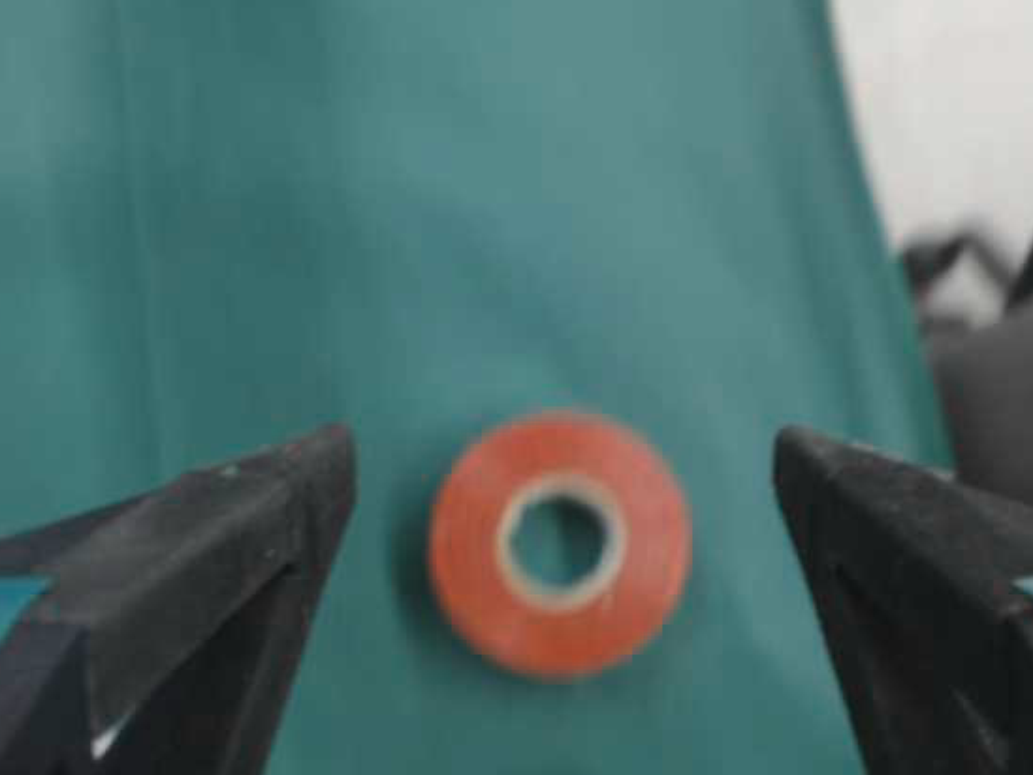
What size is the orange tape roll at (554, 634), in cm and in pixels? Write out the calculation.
True size ≈ 7.6 cm
Edge pixels: (559, 412), (559, 680)
Size in pixels = 680 − 412 = 268 px
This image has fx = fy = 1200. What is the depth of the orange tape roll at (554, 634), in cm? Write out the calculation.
Depth = focal length × true size / size in pixels = 1200 × 7.6 / 268 = 34.0 cm
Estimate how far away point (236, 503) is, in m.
0.123
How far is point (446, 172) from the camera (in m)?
0.376
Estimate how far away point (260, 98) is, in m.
0.371
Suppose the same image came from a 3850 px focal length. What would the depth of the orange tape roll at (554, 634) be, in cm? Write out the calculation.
Depth = focal length × true size / size in pixels = 3850 × 7.6 / 268 = 109.2 cm
